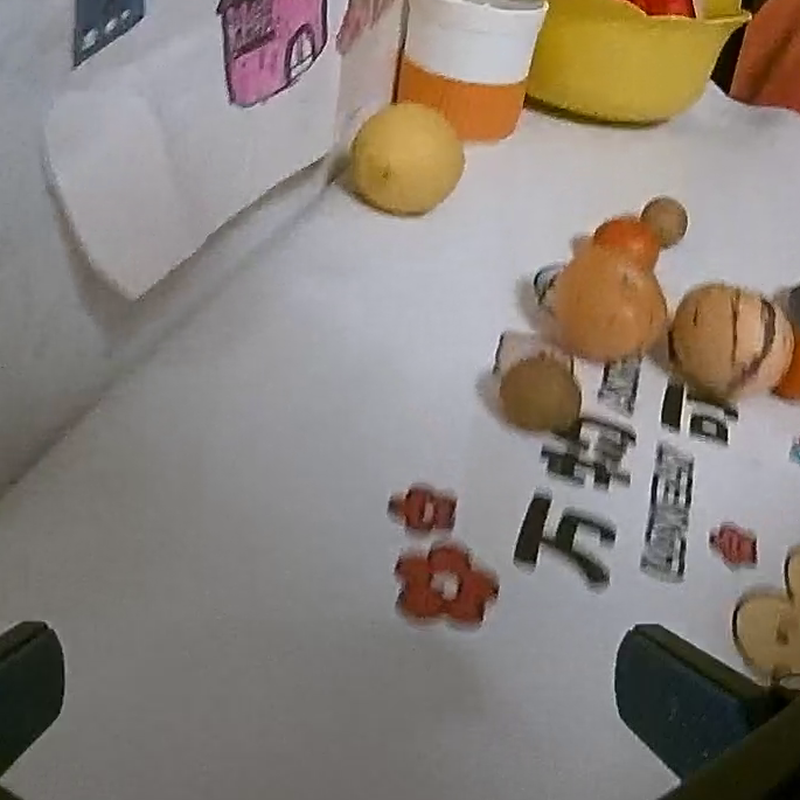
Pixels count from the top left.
will need to grip the lemon seen at (405, 157), how wide is it
Write numbers in words.
six centimetres
The lemon seen at (405, 157) — depth? Write numbers in words.
forty-one centimetres
I'd like the distance from the camera to the yellow bowl. Write numbers in words.
fifty-two centimetres
